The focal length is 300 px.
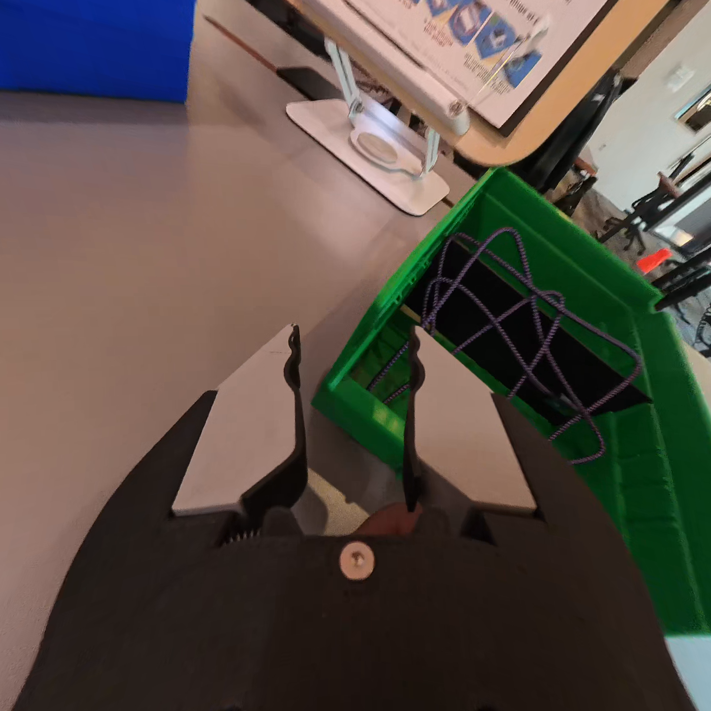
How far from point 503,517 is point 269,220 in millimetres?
281

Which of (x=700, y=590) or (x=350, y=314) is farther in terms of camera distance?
(x=350, y=314)

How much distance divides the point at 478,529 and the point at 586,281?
0.347 metres

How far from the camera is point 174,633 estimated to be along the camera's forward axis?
0.042 meters

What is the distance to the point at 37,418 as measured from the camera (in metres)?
0.135

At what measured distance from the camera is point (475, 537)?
0.064 meters

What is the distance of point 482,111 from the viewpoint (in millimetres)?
267

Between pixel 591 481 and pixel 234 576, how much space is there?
0.260m

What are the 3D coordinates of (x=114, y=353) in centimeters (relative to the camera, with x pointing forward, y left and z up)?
(16.2, 13.1, 0.1)

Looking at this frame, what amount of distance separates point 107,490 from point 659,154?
7.482 metres

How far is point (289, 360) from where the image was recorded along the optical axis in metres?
0.106

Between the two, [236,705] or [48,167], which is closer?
[236,705]

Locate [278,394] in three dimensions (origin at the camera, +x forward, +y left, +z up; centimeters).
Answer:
(9.1, 2.4, -1.2)

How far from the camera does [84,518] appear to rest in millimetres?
125

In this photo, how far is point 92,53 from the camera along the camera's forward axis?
9.10 inches

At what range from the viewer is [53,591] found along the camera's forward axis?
0.369 feet

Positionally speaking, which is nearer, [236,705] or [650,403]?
[236,705]
